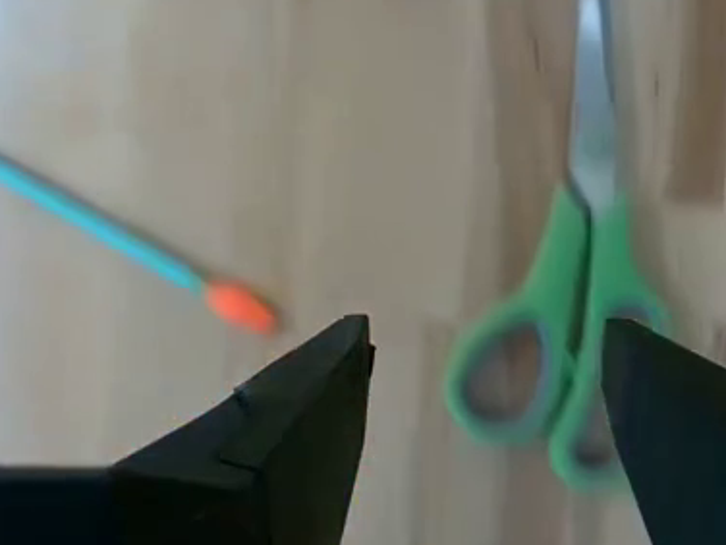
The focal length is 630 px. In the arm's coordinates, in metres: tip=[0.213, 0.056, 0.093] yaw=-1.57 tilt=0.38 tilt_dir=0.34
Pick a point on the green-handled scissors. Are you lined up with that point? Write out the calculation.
Green-handled scissors: pixel (584, 288)
Spot straight below the gripper: (512, 297)
Error right in the image ≈ 0.024 m
Error up in the image ≈ 0.003 m
Image right, in the arm's axes = (cos(yaw), sin(yaw)) = (cos(-1.57), sin(-1.57)) = (0.001, -1.000)
Image up, in the arm's axes = (-sin(yaw), cos(yaw)) = (1.000, 0.001)
Move = error right × image right + error up × image up = 0.024 × (0.001, -1.000) + 0.003 × (1.000, 0.001) = (0.003, -0.024) m
Goal = tip + move = (0.213, 0.056) + (0.003, -0.024) = (0.216, 0.032) m
Length of the move = √(0.003² + (-0.024)²) = 0.024 m
Lined up (within 0.02 m)? 0.024 ≥ 0.02, so no
